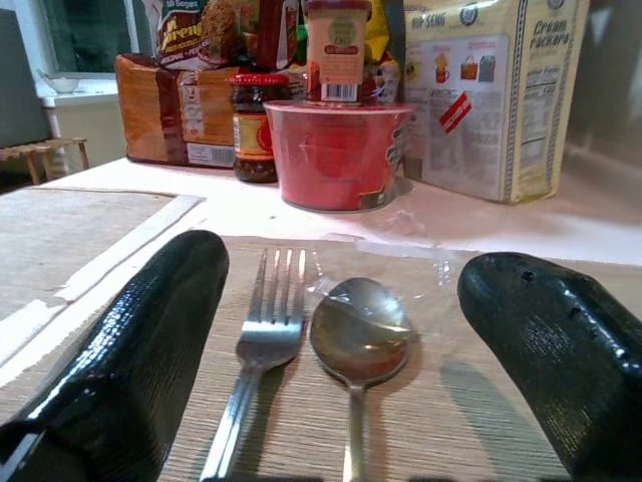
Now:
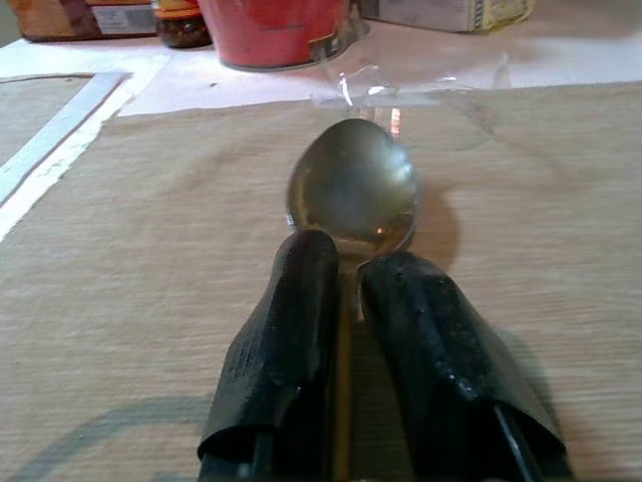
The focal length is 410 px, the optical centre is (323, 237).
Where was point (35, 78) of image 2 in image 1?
[129, 192]
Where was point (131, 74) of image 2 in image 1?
[206, 199]
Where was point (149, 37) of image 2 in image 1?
[226, 170]
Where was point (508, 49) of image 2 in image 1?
[533, 221]
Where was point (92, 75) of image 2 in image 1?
[175, 196]
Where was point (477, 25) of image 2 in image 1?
[507, 197]
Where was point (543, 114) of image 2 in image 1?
hidden
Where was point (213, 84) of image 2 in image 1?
[272, 217]
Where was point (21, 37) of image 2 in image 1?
[125, 157]
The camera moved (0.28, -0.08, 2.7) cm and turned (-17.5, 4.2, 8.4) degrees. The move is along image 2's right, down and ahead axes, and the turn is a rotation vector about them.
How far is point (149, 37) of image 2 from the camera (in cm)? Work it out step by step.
In image 1: (226, 170)
Lens distortion: small
With the camera's turn undone = (226, 170) rotated by (17.5, -4.2, -8.4) degrees = (162, 47)
Disparity in x = 162 - 149 = 13 px
Pixels from centre = 162 - 323 = -161 px
Depth = (focal length * move right - pixels from centre * move ahead) / disparity = (410 * 0.28 - (-161) * 2.7) / 13 = (114.8 - (-434.7)) / 13 = 549.5 / 13 = 42.3 cm
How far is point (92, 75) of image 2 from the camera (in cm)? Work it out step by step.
In image 1: (175, 196)
Lens distortion: small
With the camera's turn undone = (175, 196) rotated by (17.5, -4.2, -8.4) degrees = (113, 86)
Disparity in x = 113 - 92 = 21 px
Pixels from centre = 113 - 323 = -210 px
Depth = (focal length * move right - pixels from centre * move ahead) / disparity = (410 * 0.28 - (-210) * 2.7) / 21 = (114.8 - (-567)) / 21 = 681.8 / 21 = 32.5 cm
